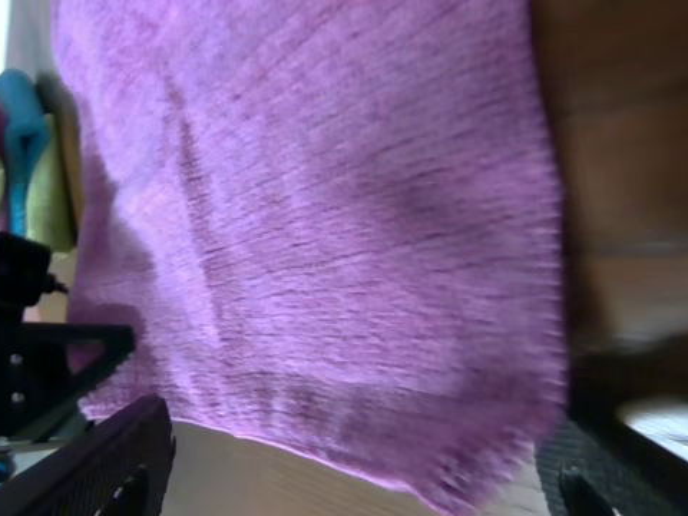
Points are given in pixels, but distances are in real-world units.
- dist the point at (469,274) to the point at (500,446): 3.8 centimetres.
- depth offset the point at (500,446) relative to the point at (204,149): -8.2 centimetres.
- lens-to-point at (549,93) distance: 8.2 centimetres.
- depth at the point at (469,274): 10.0 centimetres.
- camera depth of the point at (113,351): 24.6 centimetres.
